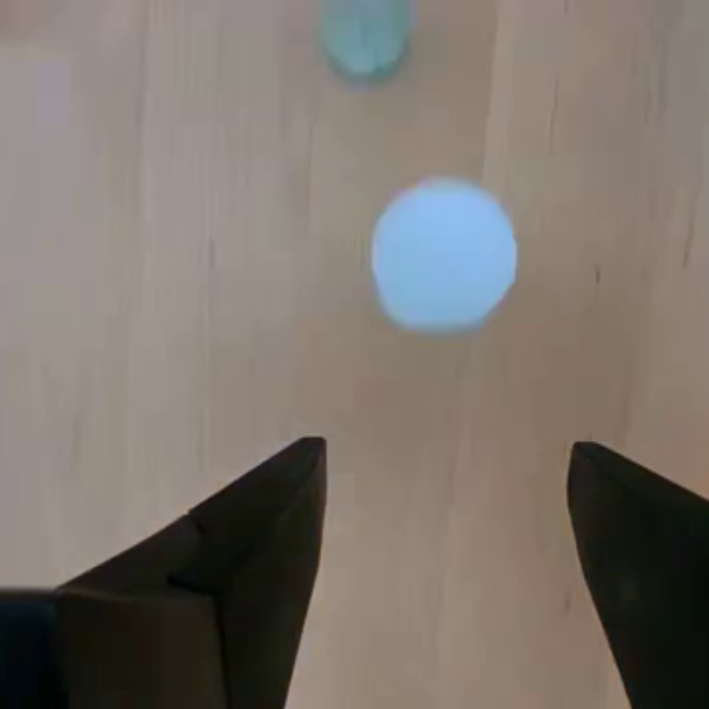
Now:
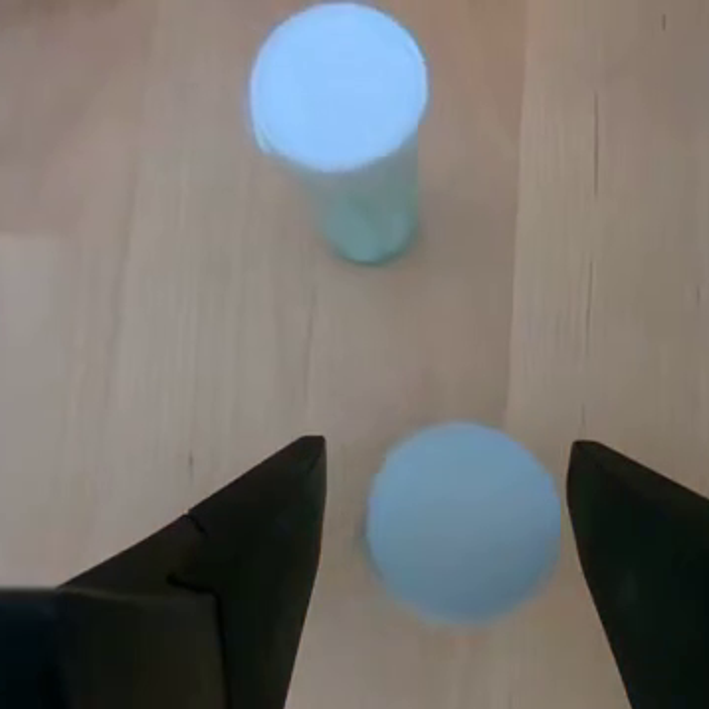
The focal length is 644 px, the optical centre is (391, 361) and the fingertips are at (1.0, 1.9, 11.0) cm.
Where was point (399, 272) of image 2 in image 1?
[390, 87]
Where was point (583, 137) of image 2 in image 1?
out of view
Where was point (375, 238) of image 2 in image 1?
[371, 48]
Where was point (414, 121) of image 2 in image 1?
out of view
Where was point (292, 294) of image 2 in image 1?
[296, 104]
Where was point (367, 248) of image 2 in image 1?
[363, 59]
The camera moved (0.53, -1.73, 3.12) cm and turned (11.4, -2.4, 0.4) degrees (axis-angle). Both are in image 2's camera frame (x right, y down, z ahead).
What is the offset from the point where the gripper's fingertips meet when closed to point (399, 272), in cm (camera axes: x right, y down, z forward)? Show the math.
In image 1: (390, 87)
Lens distortion: small
With the camera's turn undone = (390, 87) rotated by (-11.4, 2.4, -0.4) degrees = (415, 228)
Disparity in y = 228 - 272 = -44 px
Pixels from centre = 228 - 361 = -133 px
Depth = (focal length × move down - pixels from centre × move ahead) / disparity = (644 × (-1.73) - (-133) × 3.12) / (-44) = (-1114.12 - (-414.96)) / (-44) = -699.16 / (-44) = 15.9 cm
Right of the camera = (x - centre x) × depth / focal length = (399 - 391) × 15.9 / 644 = 0.2 cm
Down from the camera = (y - centre y) × depth / focal length = (272 - 361) × 15.9 / 644 = -2.2 cm
From the fingertips = (right, down, depth) - fingertips = (0.2, -2.2, 15.9) - (1.0, 1.9, 11.0) = (-0.8, -4.1, 4.9) cm
Between the fingers? no
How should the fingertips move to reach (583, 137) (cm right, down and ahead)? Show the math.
In image 1: out of view, so can't triangulate
Depth ≈ 15.8 cm
Right of the camera = (x - centre x) × depth / focal length = (583 - 391) × 15.8 / 644 = 4.7 cm
Down from the camera = (y - centre y) × depth / focal length = (137 - 361) × 15.8 / 644 = -5.5 cm
From the fingertips = (right, down, depth) - fingertips = (4.7, -5.5, 15.8) - (1.0, 1.9, 11.0) = (3.7, -7.4, 4.8) cm
Between the fingers? no
